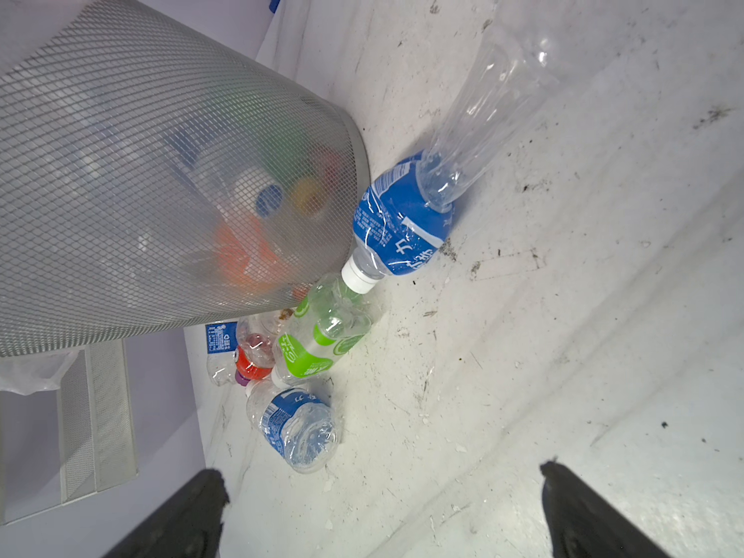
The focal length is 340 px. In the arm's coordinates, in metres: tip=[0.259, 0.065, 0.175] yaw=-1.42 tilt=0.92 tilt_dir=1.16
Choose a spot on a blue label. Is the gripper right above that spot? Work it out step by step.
Blue label: pixel (399, 226)
Where the gripper would land: (574, 374)
Error right in the picture ≈ -0.092 m
Error up in the picture ≈ 0.088 m
Picture right, in the arm's axes = (cos(yaw), sin(yaw)) = (cos(-1.42), sin(-1.42)) = (0.150, -0.989)
Picture up, in the arm's axes = (-sin(yaw), cos(yaw)) = (0.989, 0.150)
Move = error right × picture right + error up × picture up = -0.092 × (0.150, -0.989) + 0.088 × (0.989, 0.150) = (0.073, 0.104) m
New position = tip + move = (0.259, 0.065) + (0.073, 0.104) = (0.332, 0.169) m
Length of the move = √(0.073² + 0.104²) = 0.127 m
Lined up (within 0.02 m)? 0.127 ≥ 0.02, so no
